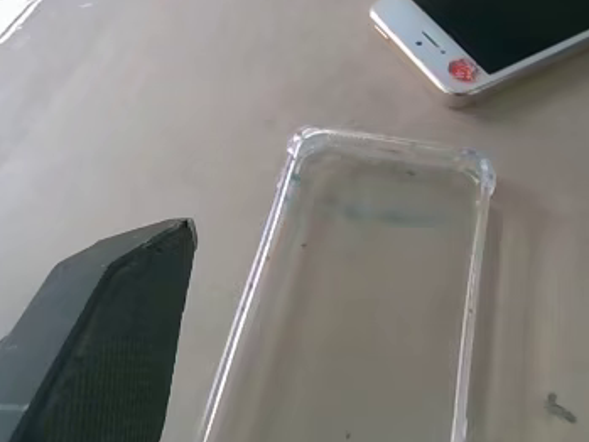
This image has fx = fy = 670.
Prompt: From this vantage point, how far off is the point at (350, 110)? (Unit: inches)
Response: 8.8

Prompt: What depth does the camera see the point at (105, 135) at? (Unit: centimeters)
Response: 21.9

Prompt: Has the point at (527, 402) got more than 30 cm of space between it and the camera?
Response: No.

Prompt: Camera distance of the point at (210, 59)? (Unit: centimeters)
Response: 23.9

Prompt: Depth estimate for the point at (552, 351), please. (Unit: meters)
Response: 0.168

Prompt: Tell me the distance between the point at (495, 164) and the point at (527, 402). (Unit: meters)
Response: 0.077

